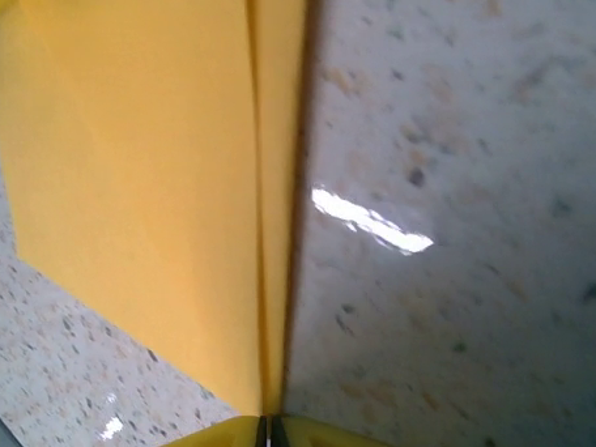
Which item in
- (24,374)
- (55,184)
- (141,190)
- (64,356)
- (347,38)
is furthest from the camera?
(24,374)

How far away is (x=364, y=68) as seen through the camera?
62 millimetres

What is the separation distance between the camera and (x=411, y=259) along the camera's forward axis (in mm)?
65

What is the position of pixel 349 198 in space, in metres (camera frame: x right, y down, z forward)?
(0.007, -0.003, 0.069)

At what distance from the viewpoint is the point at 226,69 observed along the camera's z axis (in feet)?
0.244

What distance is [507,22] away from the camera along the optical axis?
0.171 ft

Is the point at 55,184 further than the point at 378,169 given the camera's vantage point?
Yes

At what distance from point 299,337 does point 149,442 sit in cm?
6.9

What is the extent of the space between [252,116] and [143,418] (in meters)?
0.087

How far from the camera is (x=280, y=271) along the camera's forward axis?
0.079m

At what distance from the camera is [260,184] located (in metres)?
0.077

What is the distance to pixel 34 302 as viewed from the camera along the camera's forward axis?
0.144m

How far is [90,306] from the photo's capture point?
123 mm

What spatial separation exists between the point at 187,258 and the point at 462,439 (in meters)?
0.054

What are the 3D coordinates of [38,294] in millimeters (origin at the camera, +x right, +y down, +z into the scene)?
(-74, 20, 141)

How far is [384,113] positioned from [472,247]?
1.9 centimetres

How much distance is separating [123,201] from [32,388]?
10.8 centimetres

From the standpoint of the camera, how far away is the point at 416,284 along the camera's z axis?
0.066m

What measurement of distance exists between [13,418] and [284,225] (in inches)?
6.96

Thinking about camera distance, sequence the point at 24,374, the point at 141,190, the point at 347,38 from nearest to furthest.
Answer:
the point at 347,38, the point at 141,190, the point at 24,374

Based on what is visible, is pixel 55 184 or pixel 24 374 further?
pixel 24 374

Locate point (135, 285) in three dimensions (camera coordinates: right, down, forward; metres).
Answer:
(-0.035, 0.013, 0.107)

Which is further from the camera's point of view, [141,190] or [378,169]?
[141,190]
